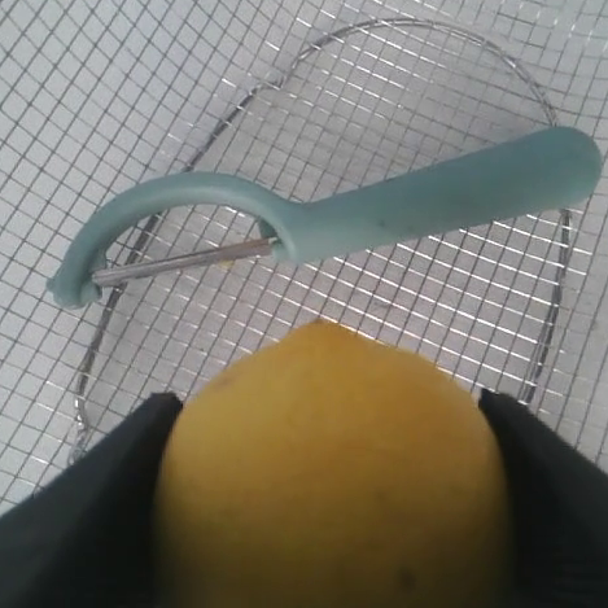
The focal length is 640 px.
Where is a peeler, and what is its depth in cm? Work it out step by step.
Pixel: (547, 170)
Opposite edges: (66, 252), (597, 149)
Size in pixels = sqrt((597 - 66)^2 + (252 - 149)^2) = 541 px
Physical size: about 15.3 cm
Distance = focal length * physical size / size in pixels = 640 * 15.3 / 541 = 18.1 cm
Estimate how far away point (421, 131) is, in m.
0.212
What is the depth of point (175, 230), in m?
0.199
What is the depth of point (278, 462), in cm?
8.6
